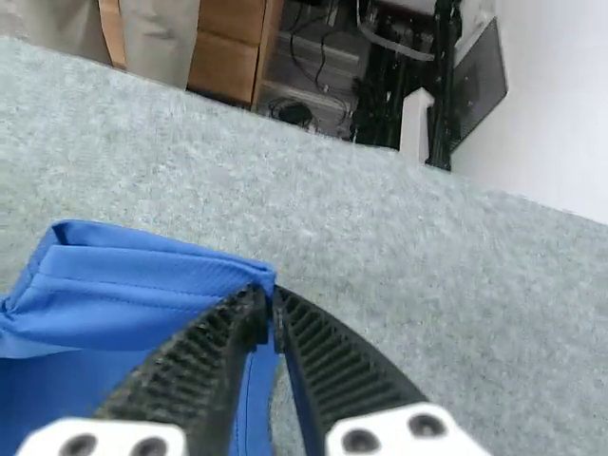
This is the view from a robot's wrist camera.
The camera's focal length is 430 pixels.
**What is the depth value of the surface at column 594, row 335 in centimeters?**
37.0 cm.

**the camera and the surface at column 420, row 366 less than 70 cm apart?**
Yep.

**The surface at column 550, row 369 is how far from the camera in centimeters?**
35.3 cm.

